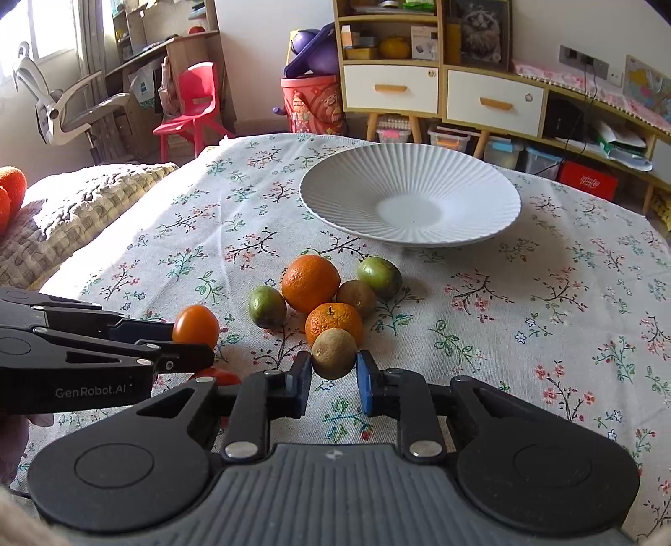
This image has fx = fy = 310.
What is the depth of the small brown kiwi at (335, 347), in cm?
13.7
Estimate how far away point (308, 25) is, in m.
1.079
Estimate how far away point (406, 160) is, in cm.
33.9
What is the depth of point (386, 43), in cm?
95.1
